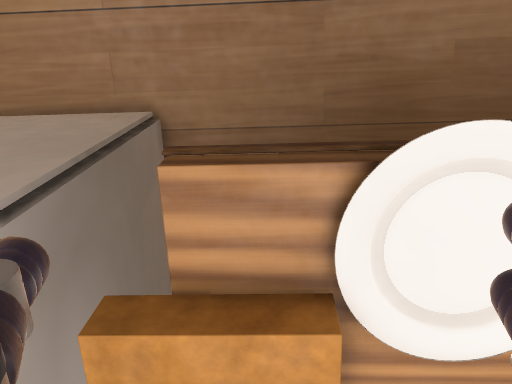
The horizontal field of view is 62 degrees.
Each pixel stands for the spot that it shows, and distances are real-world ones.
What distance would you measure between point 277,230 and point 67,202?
1.716ft

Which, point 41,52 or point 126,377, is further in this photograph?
point 41,52

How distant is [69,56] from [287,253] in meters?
1.255

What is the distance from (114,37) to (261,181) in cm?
116.3

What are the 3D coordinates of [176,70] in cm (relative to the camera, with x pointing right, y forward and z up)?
(-26.0, 139.7, 39.7)

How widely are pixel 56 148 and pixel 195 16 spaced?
0.653 m

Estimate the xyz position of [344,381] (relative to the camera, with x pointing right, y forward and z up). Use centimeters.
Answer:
(10.3, 49.7, -22.0)

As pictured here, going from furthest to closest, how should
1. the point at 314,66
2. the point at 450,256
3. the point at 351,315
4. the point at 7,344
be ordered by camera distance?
the point at 314,66 → the point at 351,315 → the point at 450,256 → the point at 7,344

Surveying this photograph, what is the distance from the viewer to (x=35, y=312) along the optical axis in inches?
27.07

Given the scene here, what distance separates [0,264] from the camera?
11.0 cm

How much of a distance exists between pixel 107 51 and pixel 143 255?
674 mm

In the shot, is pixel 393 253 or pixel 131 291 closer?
pixel 393 253

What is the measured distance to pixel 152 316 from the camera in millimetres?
429

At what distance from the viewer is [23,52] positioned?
4.586 ft

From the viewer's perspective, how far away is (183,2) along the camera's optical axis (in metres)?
1.328

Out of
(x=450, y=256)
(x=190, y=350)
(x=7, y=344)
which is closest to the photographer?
(x=7, y=344)

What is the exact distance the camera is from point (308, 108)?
1.421m

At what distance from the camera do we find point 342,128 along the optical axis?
1.439 metres

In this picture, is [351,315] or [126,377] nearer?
[126,377]

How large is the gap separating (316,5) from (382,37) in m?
0.230

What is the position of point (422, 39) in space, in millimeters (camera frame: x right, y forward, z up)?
(521, 1336, 477)

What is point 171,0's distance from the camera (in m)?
1.328

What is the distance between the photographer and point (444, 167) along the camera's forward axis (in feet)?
1.289
